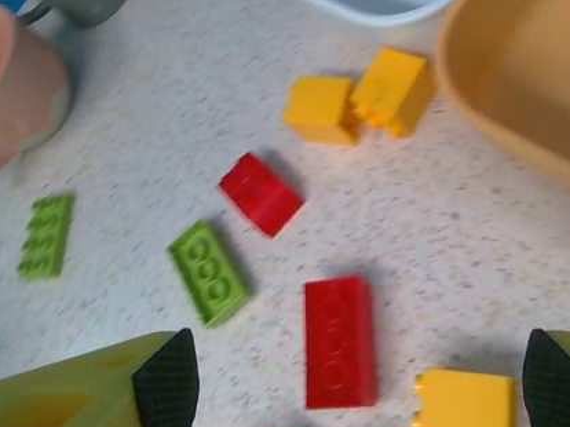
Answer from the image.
If this photo were rotated a quarter turn anticlockwise, which part would the yellow lego at (x=466, y=411) end up in, bottom or top?
top
To separate the red lego at (x=339, y=340) from the yellow lego at (x=466, y=411) by inserting the gripper between them, on which side of the yellow lego at (x=466, y=411) does it enter in the image, left or right?
left
Sweeping upward from the bottom border of the picture, would the red lego at (x=339, y=340) be reached after the yellow lego at (x=466, y=411)?
yes
